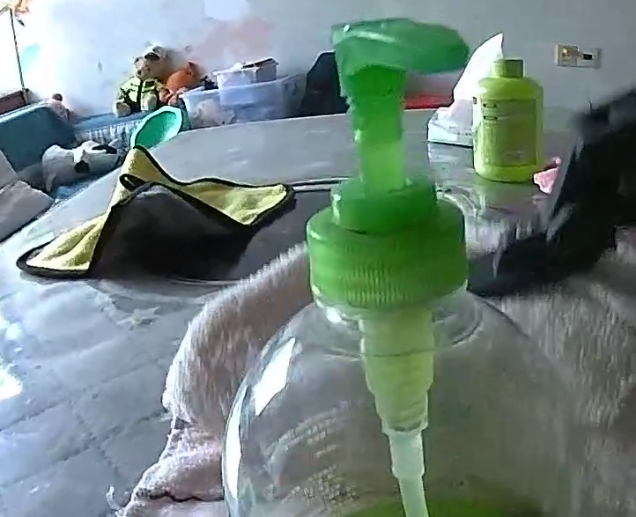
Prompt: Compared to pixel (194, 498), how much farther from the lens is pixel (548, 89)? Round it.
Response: ~217 centimeters

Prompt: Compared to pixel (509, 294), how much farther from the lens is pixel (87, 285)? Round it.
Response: ~30 centimeters

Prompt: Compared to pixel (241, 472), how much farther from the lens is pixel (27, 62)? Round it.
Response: ~270 centimeters

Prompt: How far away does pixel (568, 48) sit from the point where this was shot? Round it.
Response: ~231 centimeters

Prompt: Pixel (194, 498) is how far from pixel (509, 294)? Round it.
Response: ~13 centimeters

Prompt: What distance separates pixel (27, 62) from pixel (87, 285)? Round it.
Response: ~281 centimeters

